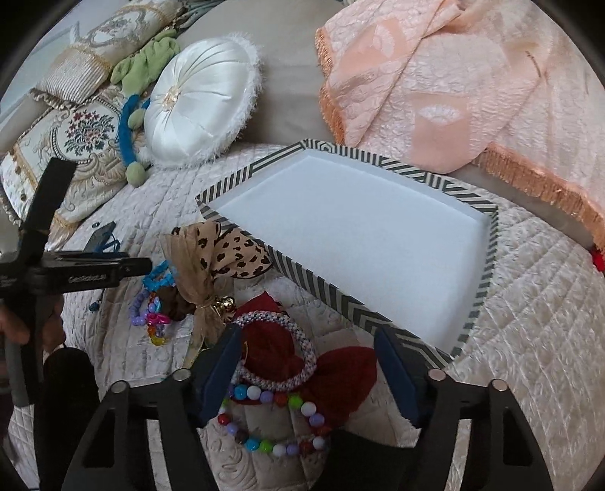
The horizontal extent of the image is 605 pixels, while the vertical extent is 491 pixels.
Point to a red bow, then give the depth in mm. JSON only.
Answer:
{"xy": [340, 371], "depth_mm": 134}

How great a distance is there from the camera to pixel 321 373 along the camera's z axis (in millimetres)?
138

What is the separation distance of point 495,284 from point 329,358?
0.657ft

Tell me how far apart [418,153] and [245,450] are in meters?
0.45

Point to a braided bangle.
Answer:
(302, 336)

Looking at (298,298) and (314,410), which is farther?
(298,298)

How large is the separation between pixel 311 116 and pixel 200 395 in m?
0.53

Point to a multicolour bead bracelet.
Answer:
(272,449)

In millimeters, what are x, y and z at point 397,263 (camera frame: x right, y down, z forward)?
(91, -4, 216)

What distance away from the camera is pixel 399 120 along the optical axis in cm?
32.4

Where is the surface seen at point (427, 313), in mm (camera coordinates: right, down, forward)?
(106, 39, 178)

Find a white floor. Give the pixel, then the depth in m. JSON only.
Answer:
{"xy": [359, 241], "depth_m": 0.241}

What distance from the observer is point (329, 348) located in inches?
6.80

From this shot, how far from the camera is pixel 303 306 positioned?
201mm

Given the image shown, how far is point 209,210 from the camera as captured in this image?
0.26 m

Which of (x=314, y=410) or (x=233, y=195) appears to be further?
(x=233, y=195)

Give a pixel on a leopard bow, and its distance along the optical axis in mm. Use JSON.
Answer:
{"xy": [234, 257], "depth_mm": 170}

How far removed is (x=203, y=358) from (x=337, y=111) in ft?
1.49

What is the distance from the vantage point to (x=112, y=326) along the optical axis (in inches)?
7.76

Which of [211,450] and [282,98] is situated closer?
[211,450]

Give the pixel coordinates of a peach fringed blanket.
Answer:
(473, 95)

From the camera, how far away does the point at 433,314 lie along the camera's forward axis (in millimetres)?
177

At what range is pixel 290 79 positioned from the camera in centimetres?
39.4
